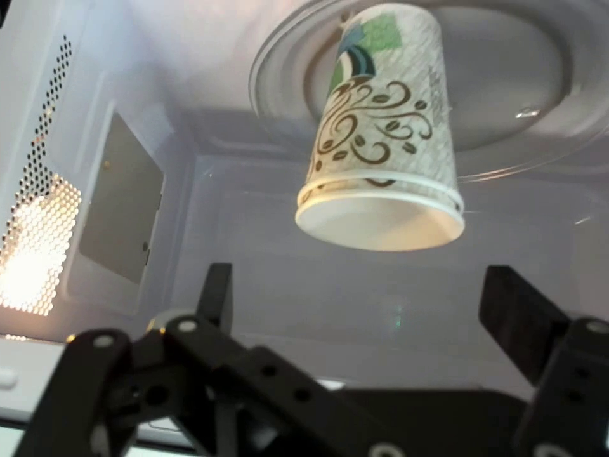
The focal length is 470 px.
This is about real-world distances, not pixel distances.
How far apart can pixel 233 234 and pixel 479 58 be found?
0.272 m

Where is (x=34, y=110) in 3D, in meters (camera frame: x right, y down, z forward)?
(-0.139, -0.061, 0.230)

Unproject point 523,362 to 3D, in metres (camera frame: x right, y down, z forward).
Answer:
(0.063, 0.039, 0.140)

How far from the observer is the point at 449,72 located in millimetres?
337

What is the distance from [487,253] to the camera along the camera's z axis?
48.0 centimetres

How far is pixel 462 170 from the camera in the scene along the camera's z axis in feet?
1.431

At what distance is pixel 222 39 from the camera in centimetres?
32.7

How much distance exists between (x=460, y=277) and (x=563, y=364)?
0.391m

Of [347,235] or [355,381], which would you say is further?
[355,381]

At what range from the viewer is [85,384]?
0.292ft

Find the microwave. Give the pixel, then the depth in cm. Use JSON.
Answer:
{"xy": [252, 254], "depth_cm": 47.5}

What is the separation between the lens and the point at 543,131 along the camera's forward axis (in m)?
0.379

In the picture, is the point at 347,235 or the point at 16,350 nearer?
the point at 16,350

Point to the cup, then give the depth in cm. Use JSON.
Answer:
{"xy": [386, 127], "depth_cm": 22.8}

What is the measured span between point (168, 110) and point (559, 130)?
0.313 m

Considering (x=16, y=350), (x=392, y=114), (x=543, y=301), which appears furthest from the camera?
(x=392, y=114)

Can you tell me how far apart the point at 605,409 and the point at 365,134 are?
164 mm

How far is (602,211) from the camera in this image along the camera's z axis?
1.564 ft

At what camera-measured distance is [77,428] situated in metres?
0.078
